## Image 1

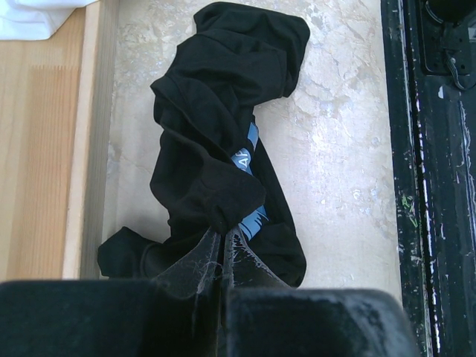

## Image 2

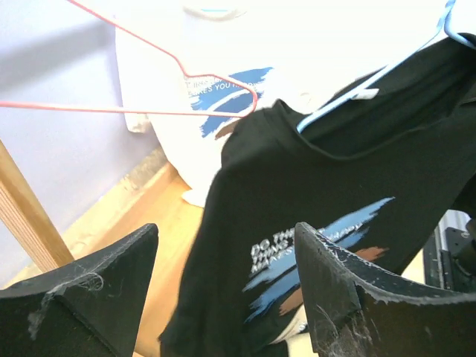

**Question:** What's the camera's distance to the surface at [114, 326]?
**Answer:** Approximately 9.6 cm.

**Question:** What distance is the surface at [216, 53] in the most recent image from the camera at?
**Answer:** Approximately 57.2 cm.

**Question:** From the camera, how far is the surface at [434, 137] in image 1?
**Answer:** Approximately 38.7 cm.

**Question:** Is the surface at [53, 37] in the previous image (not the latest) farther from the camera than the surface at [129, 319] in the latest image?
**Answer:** Yes.

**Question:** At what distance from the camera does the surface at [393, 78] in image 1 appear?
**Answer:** Approximately 40.5 cm.

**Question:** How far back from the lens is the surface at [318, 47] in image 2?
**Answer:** Approximately 53.5 cm.

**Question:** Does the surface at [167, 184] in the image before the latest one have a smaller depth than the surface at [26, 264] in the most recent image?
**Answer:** Yes.

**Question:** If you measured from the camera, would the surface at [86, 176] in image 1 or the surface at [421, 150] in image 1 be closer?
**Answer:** The surface at [86, 176] in image 1.

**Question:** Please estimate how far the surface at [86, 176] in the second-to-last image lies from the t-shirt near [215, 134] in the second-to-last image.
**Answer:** Approximately 13.8 cm.

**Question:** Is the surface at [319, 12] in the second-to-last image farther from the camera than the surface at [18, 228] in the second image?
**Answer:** Yes.

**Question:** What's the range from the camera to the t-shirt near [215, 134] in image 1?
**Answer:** Approximately 27.9 cm.

